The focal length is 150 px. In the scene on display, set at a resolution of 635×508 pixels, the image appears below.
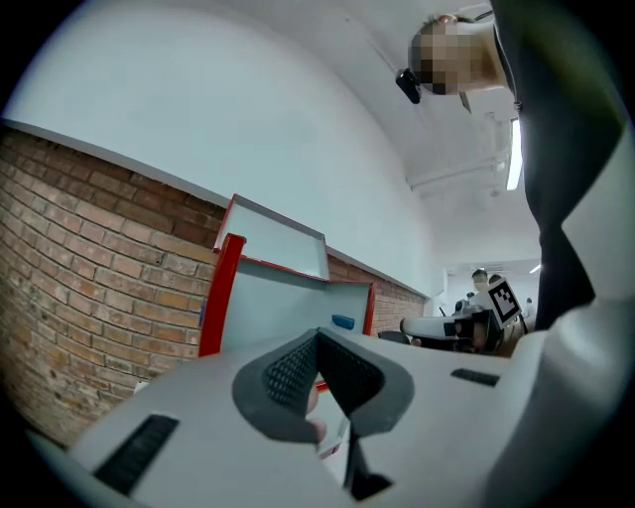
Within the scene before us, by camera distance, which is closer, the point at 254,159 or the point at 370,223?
the point at 254,159

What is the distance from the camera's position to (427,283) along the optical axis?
2.149 meters

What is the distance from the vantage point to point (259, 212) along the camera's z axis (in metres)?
0.430

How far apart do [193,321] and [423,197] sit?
3344 mm

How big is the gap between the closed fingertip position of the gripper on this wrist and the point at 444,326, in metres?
0.181

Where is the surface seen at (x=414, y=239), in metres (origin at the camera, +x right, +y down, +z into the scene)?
(1.186, -0.176, 1.656)

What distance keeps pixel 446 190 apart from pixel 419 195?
0.596 meters

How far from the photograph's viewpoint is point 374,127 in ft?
4.036

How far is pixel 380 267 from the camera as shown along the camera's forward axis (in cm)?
98.6

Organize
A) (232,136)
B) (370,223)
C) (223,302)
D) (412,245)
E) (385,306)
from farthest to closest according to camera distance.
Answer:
(412,245) → (385,306) → (370,223) → (232,136) → (223,302)

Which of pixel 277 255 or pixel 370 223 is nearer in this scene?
pixel 277 255

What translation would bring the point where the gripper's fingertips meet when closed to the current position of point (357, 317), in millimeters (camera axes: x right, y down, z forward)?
(88, 99, 228)

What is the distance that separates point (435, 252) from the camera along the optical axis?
2713 millimetres

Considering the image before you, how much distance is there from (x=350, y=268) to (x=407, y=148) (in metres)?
1.921

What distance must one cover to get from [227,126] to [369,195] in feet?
2.896

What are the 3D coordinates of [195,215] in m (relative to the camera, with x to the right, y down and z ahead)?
(-0.424, -0.133, 0.429)

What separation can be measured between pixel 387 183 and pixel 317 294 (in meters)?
1.272

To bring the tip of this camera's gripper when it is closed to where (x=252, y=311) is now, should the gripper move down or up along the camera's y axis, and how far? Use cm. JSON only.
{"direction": "down", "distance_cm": 7.6}

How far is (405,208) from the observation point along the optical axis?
1.496 metres

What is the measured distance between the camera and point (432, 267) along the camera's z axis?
8.245ft

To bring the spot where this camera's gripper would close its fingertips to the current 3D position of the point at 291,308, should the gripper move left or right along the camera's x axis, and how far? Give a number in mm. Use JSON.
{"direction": "left", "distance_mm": 77}

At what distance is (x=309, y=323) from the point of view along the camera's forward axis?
39.3cm

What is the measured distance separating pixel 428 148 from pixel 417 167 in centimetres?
34.4

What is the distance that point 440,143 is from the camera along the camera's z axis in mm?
1384

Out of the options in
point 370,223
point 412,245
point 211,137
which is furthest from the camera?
point 412,245

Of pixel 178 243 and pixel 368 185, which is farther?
pixel 368 185

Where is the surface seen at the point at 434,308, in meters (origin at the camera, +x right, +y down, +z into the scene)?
(2.252, 1.055, 2.385)
